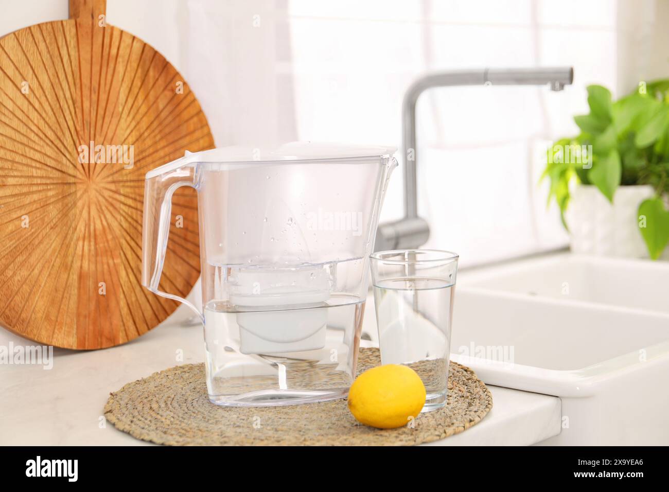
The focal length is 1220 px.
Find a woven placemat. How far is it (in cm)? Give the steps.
Location: (278, 425)
Endpoints: (104, 412), (484, 415)
Apparent size = √((484 - 104)² + (415 - 412)²) = 380 px
Physical size ≈ 36.0 cm
Distance from the camera = focal length × physical size / apparent size = 1220 × 36.0 / 380 = 115.6 cm
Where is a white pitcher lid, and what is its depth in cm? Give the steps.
Location: (278, 154)
Endpoints: (147, 172), (394, 148)
Apparent size = √((394 - 147)² + (172 - 148)²) = 248 px
Physical size ≈ 24.6 cm
Distance from the camera = focal length × physical size / apparent size = 1220 × 24.6 / 248 = 121.0 cm
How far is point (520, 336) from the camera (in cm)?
172.5
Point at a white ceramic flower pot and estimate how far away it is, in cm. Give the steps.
Location: (606, 222)
Endpoints: (565, 220), (637, 223)
Apparent size = √((637 - 565)² + (223 - 220)²) = 72 px
Physical size ≈ 12.5 cm
Distance from the camera = focal length × physical size / apparent size = 1220 × 12.5 / 72 = 211.8 cm
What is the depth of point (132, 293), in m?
1.487
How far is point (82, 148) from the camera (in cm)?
143.3
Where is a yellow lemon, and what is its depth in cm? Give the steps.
Location: (387, 396)
Endpoints: (348, 405), (424, 387)
Apparent size = √((424 - 348)² + (405 - 387)²) = 78 px
Physical size ≈ 7.1 cm
Distance from the camera = focal length × physical size / apparent size = 1220 × 7.1 / 78 = 111.1 cm
